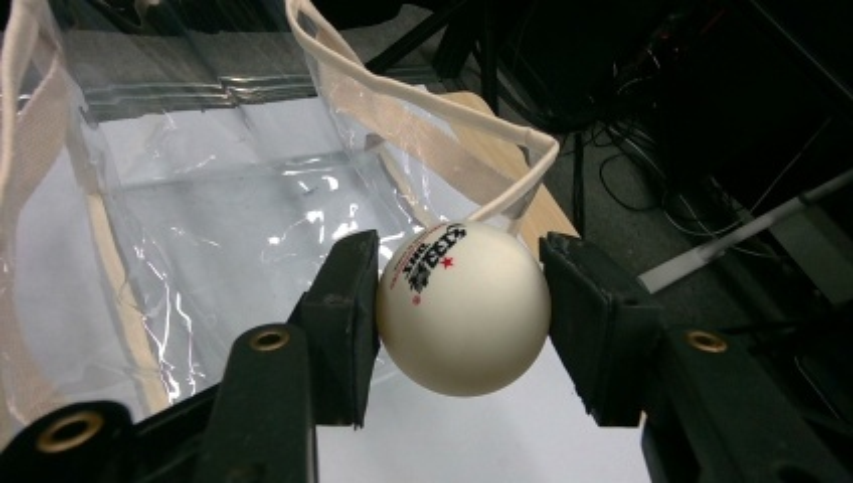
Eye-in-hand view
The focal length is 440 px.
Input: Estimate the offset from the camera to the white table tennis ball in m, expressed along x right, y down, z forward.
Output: (0.007, 0.011, 0.085)
